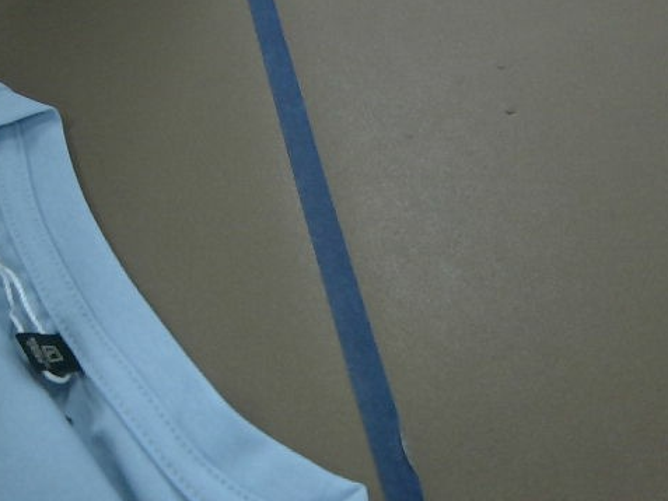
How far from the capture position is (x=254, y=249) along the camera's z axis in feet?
0.661

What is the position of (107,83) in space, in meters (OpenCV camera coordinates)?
(-0.083, -0.061, 0.233)

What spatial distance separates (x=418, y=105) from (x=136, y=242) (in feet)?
0.355

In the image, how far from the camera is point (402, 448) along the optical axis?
0.569 ft

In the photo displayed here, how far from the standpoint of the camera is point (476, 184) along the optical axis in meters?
0.216

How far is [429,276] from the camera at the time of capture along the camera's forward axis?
0.199 m

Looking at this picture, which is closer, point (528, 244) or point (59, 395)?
point (59, 395)

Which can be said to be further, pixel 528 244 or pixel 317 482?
pixel 528 244

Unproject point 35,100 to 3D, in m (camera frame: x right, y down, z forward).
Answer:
(-0.107, -0.054, 0.228)

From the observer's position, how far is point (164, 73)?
23.6 cm

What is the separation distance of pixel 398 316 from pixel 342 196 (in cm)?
4.5

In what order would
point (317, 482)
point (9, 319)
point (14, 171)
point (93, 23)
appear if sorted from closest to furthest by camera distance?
1. point (317, 482)
2. point (9, 319)
3. point (14, 171)
4. point (93, 23)

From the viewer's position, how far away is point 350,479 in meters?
0.169

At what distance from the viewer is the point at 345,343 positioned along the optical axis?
18.7 cm

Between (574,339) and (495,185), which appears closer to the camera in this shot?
(574,339)

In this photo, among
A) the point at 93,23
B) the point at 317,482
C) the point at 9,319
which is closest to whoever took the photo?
the point at 317,482

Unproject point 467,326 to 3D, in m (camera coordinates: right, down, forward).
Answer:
(0.039, 0.022, 0.191)

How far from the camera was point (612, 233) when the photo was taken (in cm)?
20.9

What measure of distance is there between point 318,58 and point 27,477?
169mm

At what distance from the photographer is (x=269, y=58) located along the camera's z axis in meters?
0.241

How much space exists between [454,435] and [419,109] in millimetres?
114

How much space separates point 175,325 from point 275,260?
36 mm

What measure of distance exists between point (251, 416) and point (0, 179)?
0.386ft
